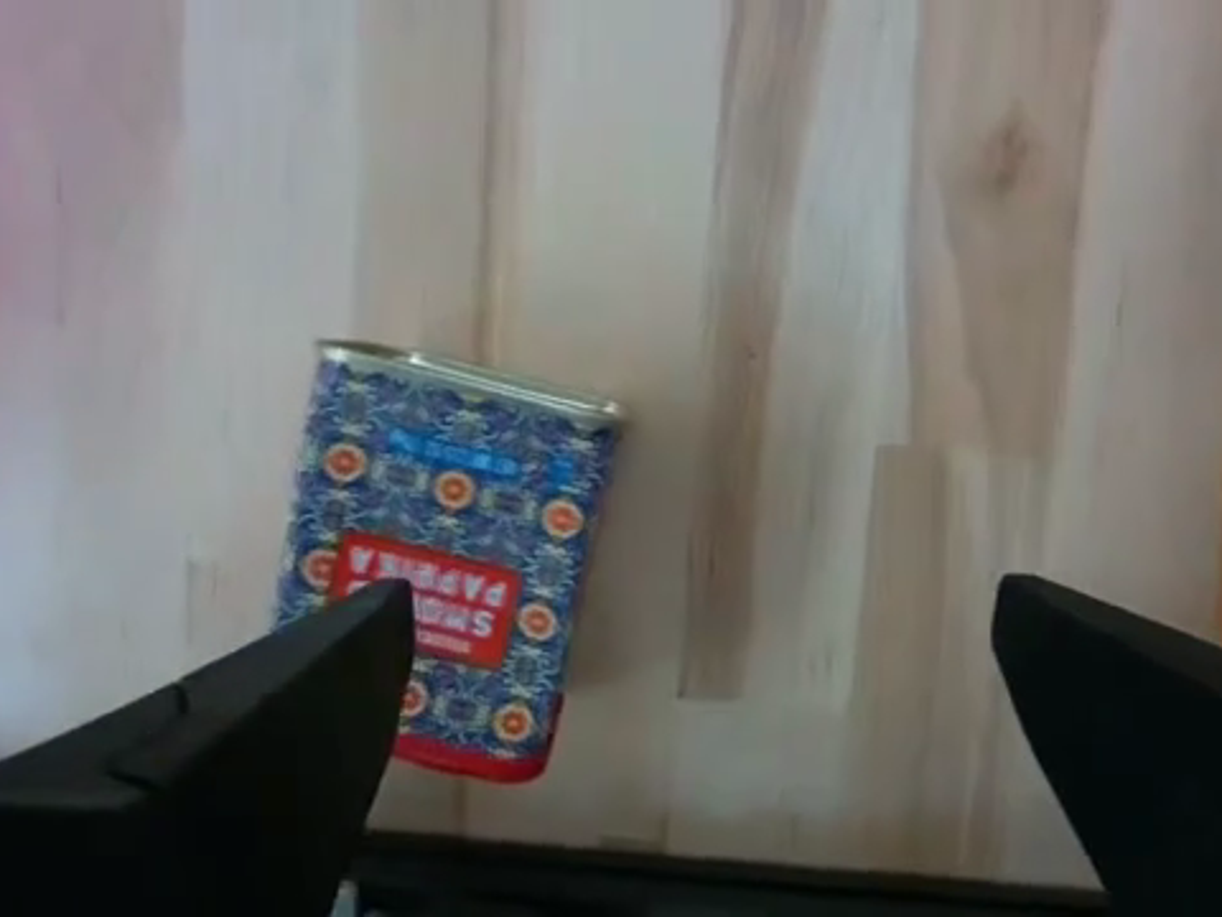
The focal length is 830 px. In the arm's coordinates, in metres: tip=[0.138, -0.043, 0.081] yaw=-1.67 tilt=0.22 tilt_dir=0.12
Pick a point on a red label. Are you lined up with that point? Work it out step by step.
Red label: at (451, 569)
Going straight down, the gripper lands at: (692, 490)
Offset right in the picture ≈ -0.048 m
Offset up in the picture ≈ -0.009 m
Picture right, in the arm's axes = (cos(yaw), sin(yaw)) = (cos(-1.67), sin(-1.67)) = (-0.099, -0.995)
Picture up, in the arm's axes = (-sin(yaw), cos(yaw)) = (0.995, -0.099)
Move = offset right · picture right + offset up · picture up = -0.048 · (-0.099, -0.995) + (-0.009) · (0.995, -0.099) = (-0.004, 0.049) m
Goal = tip + move = (0.138, -0.043) + (-0.004, 0.049) = (0.134, 0.006) m
Distance to move = √((-0.004)² + 0.049²) = 0.049 m
Lined up (within 0.02 m)? 0.049 ≥ 0.02, so no
